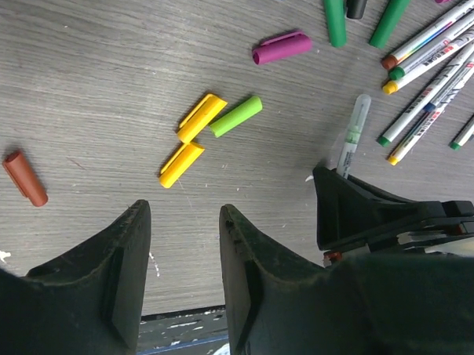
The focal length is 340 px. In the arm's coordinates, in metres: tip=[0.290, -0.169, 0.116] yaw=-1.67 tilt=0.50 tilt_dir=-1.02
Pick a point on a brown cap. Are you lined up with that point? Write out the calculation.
Brown cap: at (16, 166)
Where the gripper would land: (125, 119)
Gap right in the image: about -0.072 m
Gap up in the image: about -0.015 m
Image right, in the arm's axes = (cos(yaw), sin(yaw)) = (cos(-1.67), sin(-1.67)) = (-0.099, -0.995)
Image up, in the arm's axes = (-sin(yaw), cos(yaw)) = (0.995, -0.099)
Move = gap right * image right + gap up * image up = -0.072 * (-0.099, -0.995) + (-0.015) * (0.995, -0.099) = (-0.008, 0.073) m
New position = tip + move = (0.290, -0.169) + (-0.008, 0.073) = (0.282, -0.096) m
Length of the move = sqrt((-0.008)^2 + 0.073^2) = 0.073 m
Lined up (within 0.02 m)? 0.073 >= 0.02, so no
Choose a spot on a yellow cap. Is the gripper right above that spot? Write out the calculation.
Yellow cap: at (190, 150)
Where the gripper would land: (125, 119)
Gap right in the image: about 0.044 m
Gap up in the image: about -0.030 m
Image right, in the arm's axes = (cos(yaw), sin(yaw)) = (cos(-1.67), sin(-1.67)) = (-0.099, -0.995)
Image up, in the arm's axes = (-sin(yaw), cos(yaw)) = (0.995, -0.099)
Move = gap right * image right + gap up * image up = 0.044 * (-0.099, -0.995) + (-0.030) * (0.995, -0.099) = (-0.034, -0.041) m
New position = tip + move = (0.290, -0.169) + (-0.034, -0.041) = (0.256, -0.210) m
Length of the move = sqrt((-0.034)^2 + (-0.041)^2) = 0.053 m
Lined up (within 0.02 m)? 0.053 >= 0.02, so no
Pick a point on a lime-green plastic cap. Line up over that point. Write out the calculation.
Lime-green plastic cap: at (250, 107)
Where the gripper would land: (125, 119)
Gap right in the image: about 0.091 m
Gap up in the image: about -0.002 m
Image right, in the arm's axes = (cos(yaw), sin(yaw)) = (cos(-1.67), sin(-1.67)) = (-0.099, -0.995)
Image up, in the arm's axes = (-sin(yaw), cos(yaw)) = (0.995, -0.099)
Move = gap right * image right + gap up * image up = 0.091 * (-0.099, -0.995) + (-0.002) * (0.995, -0.099) = (-0.011, -0.090) m
New position = tip + move = (0.290, -0.169) + (-0.011, -0.090) = (0.279, -0.259) m
Length of the move = sqrt((-0.011)^2 + (-0.090)^2) = 0.091 m
Lined up before the move (within 0.02 m)? 0.091 >= 0.02, so no
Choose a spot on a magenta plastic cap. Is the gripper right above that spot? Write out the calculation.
Magenta plastic cap: at (292, 45)
Where the gripper would land: (125, 119)
Gap right in the image: about 0.118 m
Gap up in the image: about 0.041 m
Image right, in the arm's axes = (cos(yaw), sin(yaw)) = (cos(-1.67), sin(-1.67)) = (-0.099, -0.995)
Image up, in the arm's axes = (-sin(yaw), cos(yaw)) = (0.995, -0.099)
Move = gap right * image right + gap up * image up = 0.118 * (-0.099, -0.995) + 0.041 * (0.995, -0.099) = (0.029, -0.121) m
New position = tip + move = (0.290, -0.169) + (0.029, -0.121) = (0.319, -0.290) m
Length of the move = sqrt(0.029^2 + (-0.121)^2) = 0.124 m
Lined up (within 0.02 m)? 0.124 >= 0.02, so no
